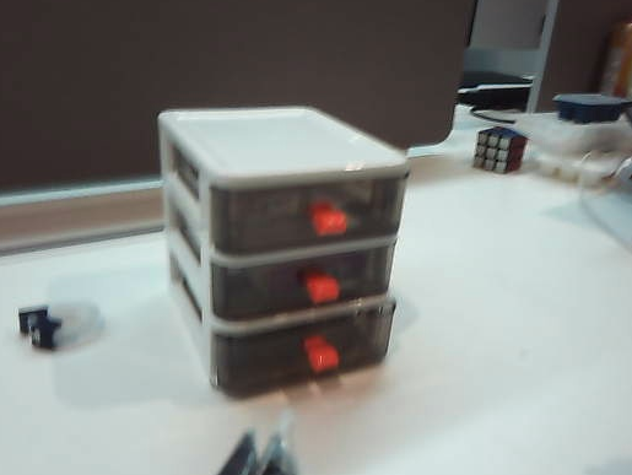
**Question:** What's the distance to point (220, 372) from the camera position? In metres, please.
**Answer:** 0.355 m

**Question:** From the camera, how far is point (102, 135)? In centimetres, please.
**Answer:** 63.1 cm

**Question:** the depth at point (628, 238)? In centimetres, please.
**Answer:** 66.6 cm

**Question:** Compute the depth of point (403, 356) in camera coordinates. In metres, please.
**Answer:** 0.420 m

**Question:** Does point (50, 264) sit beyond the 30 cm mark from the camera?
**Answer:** yes

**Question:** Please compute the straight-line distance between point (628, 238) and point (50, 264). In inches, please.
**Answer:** 24.9 in

